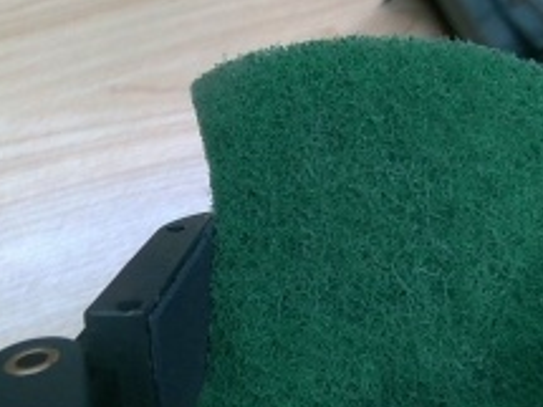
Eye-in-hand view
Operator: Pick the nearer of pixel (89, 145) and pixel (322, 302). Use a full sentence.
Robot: When pixel (89, 145) and pixel (322, 302) are compared by distance to the camera, the closer is pixel (322, 302).
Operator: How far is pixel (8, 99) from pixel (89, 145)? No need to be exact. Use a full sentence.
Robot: The actual distance between pixel (8, 99) and pixel (89, 145) is close to 0.04 m.
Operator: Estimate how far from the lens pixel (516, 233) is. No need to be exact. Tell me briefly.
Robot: The camera sees pixel (516, 233) at a depth of 0.08 m.
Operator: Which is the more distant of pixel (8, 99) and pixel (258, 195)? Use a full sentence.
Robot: Of the pair pixel (8, 99) and pixel (258, 195), the one farther out is pixel (8, 99).
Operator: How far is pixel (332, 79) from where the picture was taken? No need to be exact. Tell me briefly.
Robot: The depth of pixel (332, 79) is 0.08 m.
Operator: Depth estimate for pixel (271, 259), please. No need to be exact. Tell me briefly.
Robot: The camera sees pixel (271, 259) at a depth of 0.08 m.
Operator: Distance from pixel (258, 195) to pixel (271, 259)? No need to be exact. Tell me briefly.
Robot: The estimated distance from pixel (258, 195) to pixel (271, 259) is 0.01 m.
